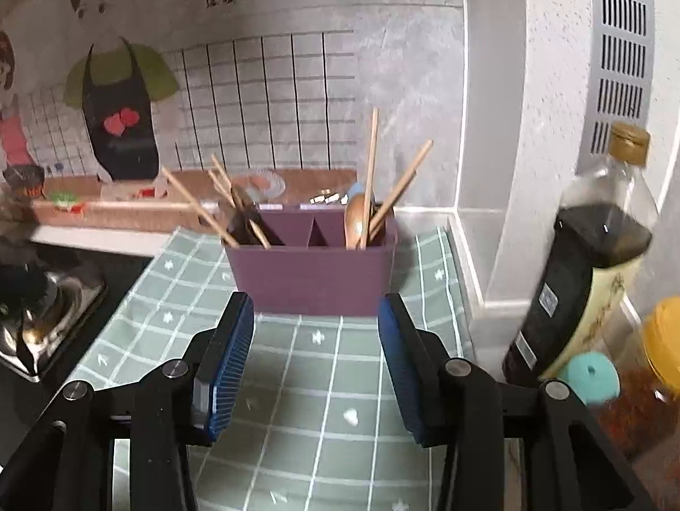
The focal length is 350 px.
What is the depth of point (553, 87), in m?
0.21
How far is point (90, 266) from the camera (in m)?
0.45
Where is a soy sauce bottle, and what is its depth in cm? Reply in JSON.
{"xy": [615, 220], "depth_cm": 16.9}
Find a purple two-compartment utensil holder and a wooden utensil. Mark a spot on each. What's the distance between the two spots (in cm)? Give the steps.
Purple two-compartment utensil holder: at (309, 274), depth ≈ 37.4 cm
Wooden utensil: at (362, 246), depth ≈ 38.6 cm
Offset in the image plane ≈ 6.6 cm
Depth offset = 38.6 - 37.4 = 1.2 cm
Total distance = √(offset in the image plane² + depth offset²) = √(6.6² + 1.2²) = 6.7 cm
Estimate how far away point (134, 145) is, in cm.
53.2
